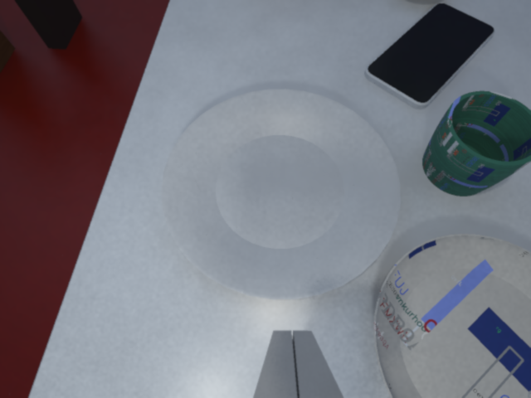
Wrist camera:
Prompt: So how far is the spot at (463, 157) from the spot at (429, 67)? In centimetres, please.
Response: around 15cm

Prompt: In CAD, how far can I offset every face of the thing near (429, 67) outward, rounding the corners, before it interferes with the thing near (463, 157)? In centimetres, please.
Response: around 4cm

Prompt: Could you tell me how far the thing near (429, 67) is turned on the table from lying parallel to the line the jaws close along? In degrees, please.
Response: around 47°

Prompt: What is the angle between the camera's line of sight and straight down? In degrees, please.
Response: around 26°

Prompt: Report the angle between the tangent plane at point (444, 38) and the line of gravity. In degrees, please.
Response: around 90°

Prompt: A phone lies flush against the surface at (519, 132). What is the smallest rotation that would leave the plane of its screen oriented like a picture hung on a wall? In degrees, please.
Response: around 2°

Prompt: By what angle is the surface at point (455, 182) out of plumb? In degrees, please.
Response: around 7°

